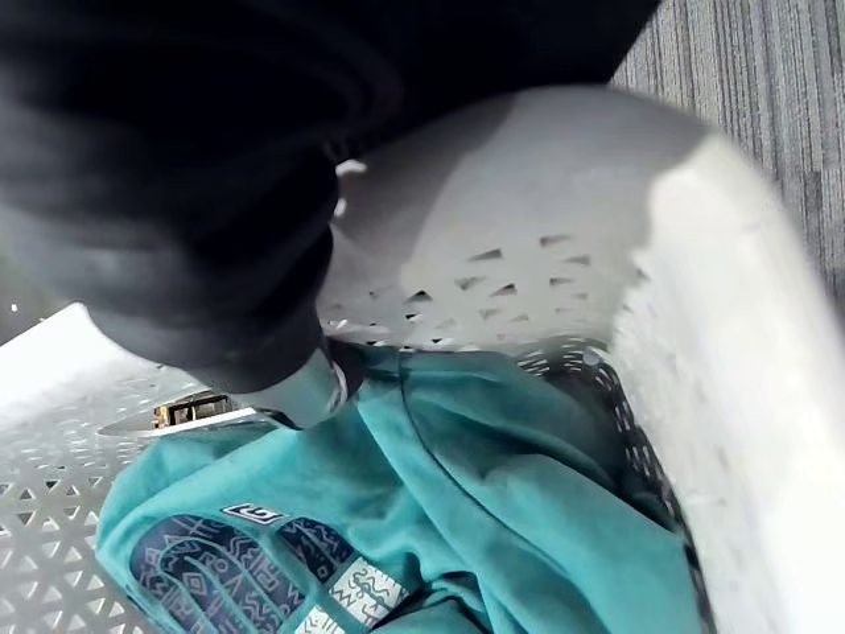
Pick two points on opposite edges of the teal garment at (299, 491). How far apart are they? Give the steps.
True span: about 22.8 cm
Opposite edges: (111, 491), (644, 491)
Apparent span = 644 - 111 = 533 px
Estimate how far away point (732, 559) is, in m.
0.100
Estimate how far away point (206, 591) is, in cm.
18.0
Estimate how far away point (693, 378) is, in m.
0.083
